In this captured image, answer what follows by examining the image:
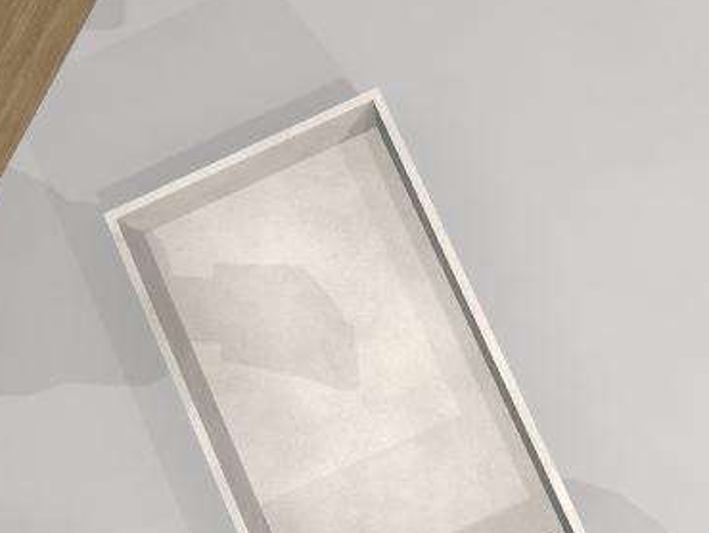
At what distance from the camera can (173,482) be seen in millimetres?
266

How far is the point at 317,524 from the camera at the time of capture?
0.257 metres

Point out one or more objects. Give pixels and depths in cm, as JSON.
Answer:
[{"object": "tray", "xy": [345, 388], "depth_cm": 26.3}]

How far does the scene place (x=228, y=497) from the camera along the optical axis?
23.5cm

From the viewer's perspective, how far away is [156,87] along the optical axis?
0.287 m

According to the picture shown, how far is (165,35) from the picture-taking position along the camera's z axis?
290mm

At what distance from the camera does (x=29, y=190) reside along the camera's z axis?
285 mm

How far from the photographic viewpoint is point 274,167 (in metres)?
0.270
